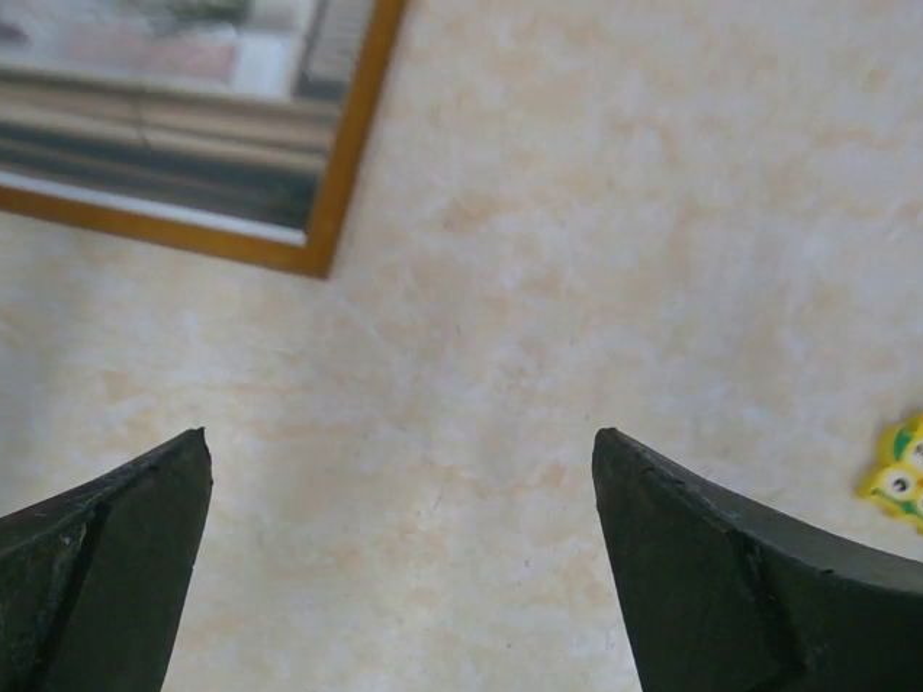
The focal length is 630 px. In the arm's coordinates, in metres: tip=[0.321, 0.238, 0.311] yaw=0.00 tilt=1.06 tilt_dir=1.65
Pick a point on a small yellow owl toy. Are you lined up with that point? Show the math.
Small yellow owl toy: pixel (922, 472)
Going straight down, the gripper lands at: (474, 459)
Offset right in the picture ~ 0.286 m
Offset up in the picture ~ -0.009 m
Picture right, in the arm's axes = (cos(yaw), sin(yaw)) = (cos(0.00), sin(0.00)) = (1.000, 0.000)
Picture up, in the arm's axes = (-sin(yaw), cos(yaw)) = (0.000, 1.000)
Move = offset right * picture right + offset up * picture up = 0.286 * (1.000, 0.000) + (-0.009) * (0.000, 1.000) = (0.286, -0.009) m
New position = tip + move = (0.321, 0.238) + (0.286, -0.009) = (0.607, 0.229) m
Length of the move = sqrt(0.286**2 + (-0.009)**2) = 0.286 m
Lined up (within 0.02 m)? 0.286 >= 0.02, so no
